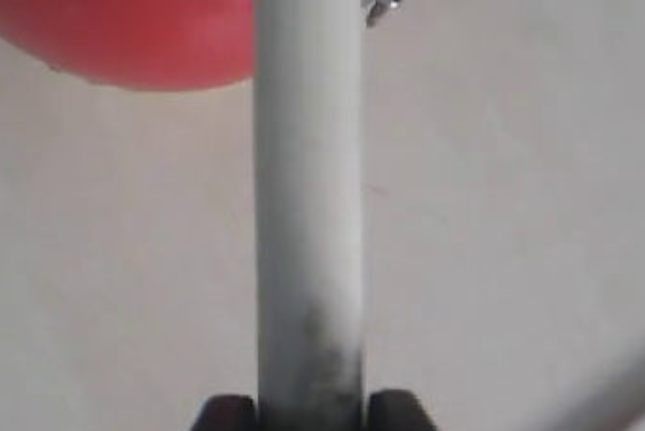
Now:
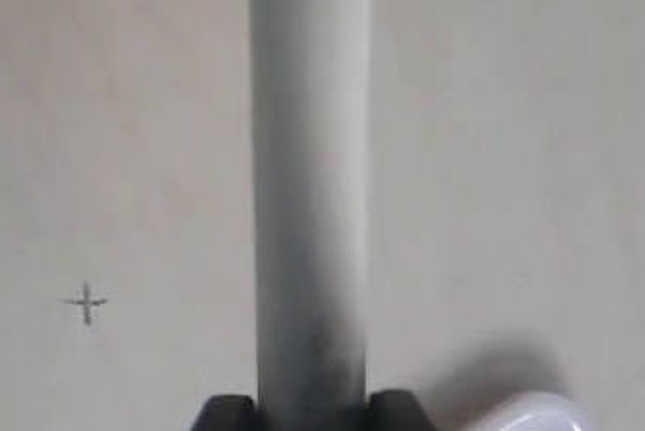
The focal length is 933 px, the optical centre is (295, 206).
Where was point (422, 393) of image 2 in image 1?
[606, 385]
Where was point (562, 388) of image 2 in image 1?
out of view
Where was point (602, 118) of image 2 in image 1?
out of view
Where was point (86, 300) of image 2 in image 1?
hidden
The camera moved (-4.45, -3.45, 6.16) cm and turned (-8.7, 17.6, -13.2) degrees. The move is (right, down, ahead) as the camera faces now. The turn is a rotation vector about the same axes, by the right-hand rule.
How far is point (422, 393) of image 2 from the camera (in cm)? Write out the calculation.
In image 1: (606, 385)
Lens distortion: small
Corrected for the turn = (606, 385) rotated by (8.7, -17.6, 13.2) degrees = (278, 266)
Parallax in x = 278 − 422 = -144 px
Pixels from centre = 278 − 295 = -17 px
Depth = (focal length × move right − pixels from centre × move ahead) / parallax = (933 × (-4.45) − (-17) × 6.16) / (-144) = (-4151.85 − (-104.72)) / (-144) = -4047.13 / (-144) = 28.1 cm
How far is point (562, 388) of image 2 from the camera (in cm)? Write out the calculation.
In image 1: out of view, so can't triangulate
Depth by eye ≈ 31.1 cm
